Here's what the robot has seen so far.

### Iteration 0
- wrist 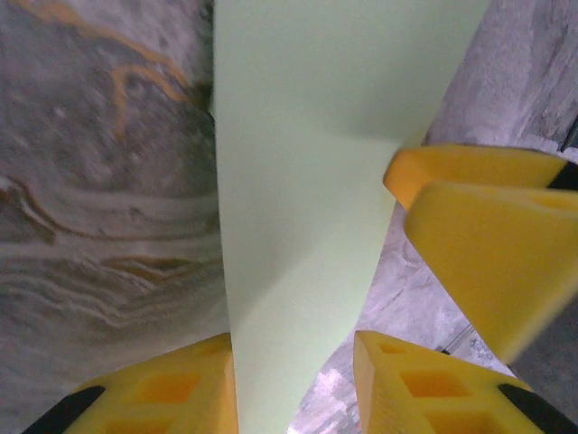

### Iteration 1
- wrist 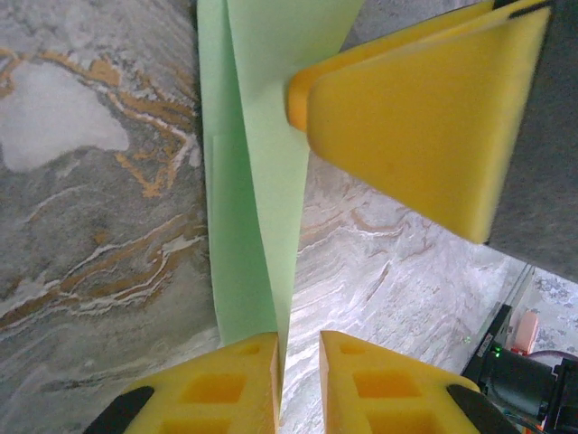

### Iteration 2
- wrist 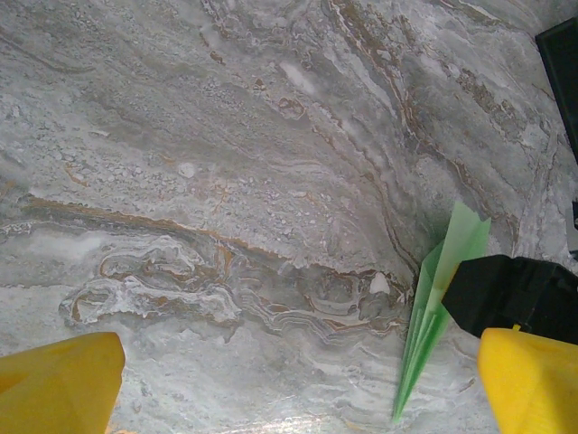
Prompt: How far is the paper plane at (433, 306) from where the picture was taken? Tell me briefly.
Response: About 31 cm.

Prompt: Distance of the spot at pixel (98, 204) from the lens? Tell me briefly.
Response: Looks like 21 cm.

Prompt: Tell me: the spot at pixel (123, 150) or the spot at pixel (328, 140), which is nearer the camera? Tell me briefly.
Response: That would be the spot at pixel (123, 150).

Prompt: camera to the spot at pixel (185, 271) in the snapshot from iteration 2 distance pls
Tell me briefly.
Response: About 23 cm from the camera.

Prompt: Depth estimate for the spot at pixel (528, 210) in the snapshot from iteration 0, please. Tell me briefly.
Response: Roughly 7 cm from the viewpoint.

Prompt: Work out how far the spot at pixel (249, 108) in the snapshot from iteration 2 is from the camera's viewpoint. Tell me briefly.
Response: It's roughly 25 cm from the lens.

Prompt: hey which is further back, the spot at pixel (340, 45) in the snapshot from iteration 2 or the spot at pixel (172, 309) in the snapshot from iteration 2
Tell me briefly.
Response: The spot at pixel (340, 45) in the snapshot from iteration 2.

